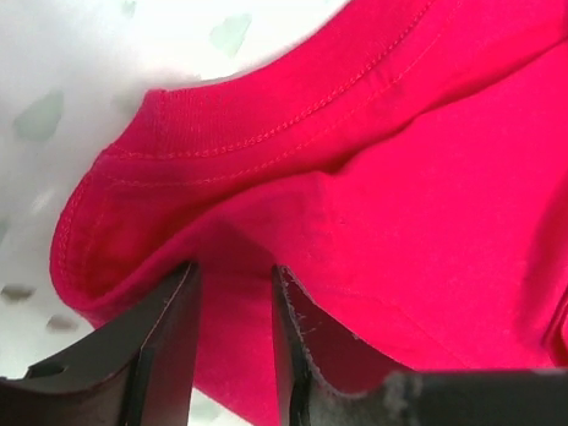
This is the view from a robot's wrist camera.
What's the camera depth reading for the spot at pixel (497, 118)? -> 16.6 cm
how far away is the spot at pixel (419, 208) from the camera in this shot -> 16.7 cm
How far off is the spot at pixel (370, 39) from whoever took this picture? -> 14.2 cm
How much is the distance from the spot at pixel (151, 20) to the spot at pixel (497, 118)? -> 11.8 cm
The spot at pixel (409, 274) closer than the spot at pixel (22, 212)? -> No
